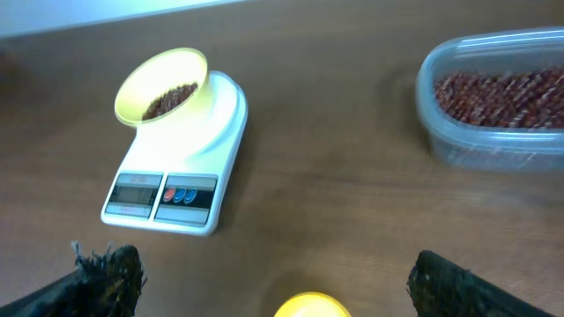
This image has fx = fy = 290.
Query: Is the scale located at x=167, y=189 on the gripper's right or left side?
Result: left
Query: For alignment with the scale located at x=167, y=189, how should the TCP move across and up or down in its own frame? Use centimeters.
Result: left: 13.0 / down: 9.9
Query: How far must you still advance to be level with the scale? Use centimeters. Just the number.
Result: 21.2
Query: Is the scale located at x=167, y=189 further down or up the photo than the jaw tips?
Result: up
